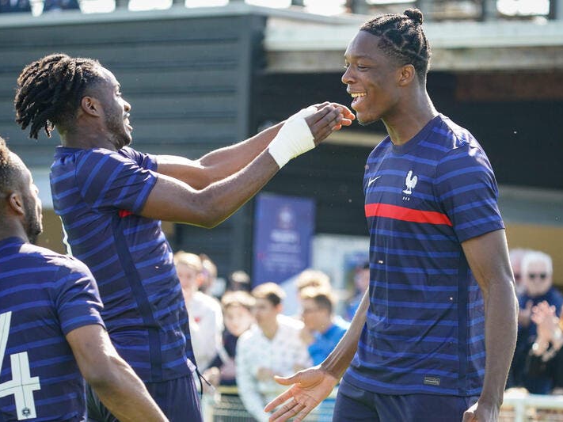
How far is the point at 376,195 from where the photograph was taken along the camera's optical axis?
6.73m

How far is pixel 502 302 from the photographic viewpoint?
6.06 meters

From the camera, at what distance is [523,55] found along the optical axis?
642 inches

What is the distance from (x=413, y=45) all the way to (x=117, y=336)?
5.13ft

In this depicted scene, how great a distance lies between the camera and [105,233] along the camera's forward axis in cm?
669

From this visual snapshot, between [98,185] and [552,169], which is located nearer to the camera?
[98,185]

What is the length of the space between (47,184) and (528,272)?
297 inches

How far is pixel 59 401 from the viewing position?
5431mm

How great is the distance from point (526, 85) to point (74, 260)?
14136 mm

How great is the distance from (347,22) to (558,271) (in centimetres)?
594

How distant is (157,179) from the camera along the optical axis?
6669 mm

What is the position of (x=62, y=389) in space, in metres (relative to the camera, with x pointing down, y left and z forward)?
(0.54, 0.66, 5.45)

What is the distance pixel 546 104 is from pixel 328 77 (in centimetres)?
247

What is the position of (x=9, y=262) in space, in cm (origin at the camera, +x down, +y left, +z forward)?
(16, 83, 545)

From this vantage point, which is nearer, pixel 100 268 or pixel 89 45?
pixel 100 268

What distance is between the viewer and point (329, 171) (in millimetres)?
22574

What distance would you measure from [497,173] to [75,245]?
15.9 metres

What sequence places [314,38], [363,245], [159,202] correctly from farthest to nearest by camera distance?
[363,245] > [314,38] > [159,202]

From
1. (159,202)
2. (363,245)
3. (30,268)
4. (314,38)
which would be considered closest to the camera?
(30,268)

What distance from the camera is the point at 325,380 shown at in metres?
7.31

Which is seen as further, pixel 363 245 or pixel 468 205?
pixel 363 245

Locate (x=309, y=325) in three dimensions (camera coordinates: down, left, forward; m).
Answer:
(0.90, -0.22, 14.02)

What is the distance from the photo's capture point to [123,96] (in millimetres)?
20353
